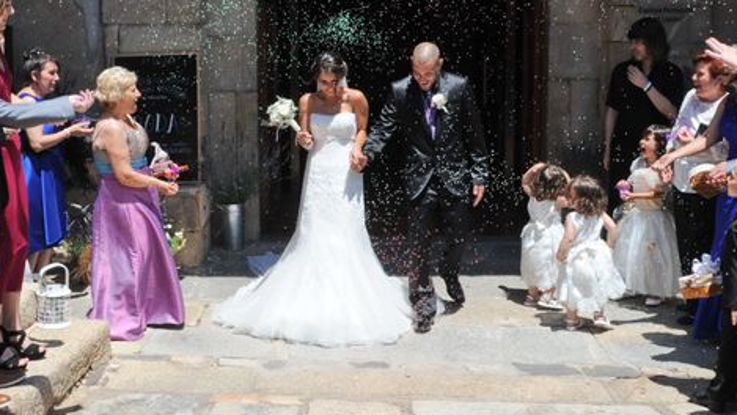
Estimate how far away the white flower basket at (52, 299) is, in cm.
585.5
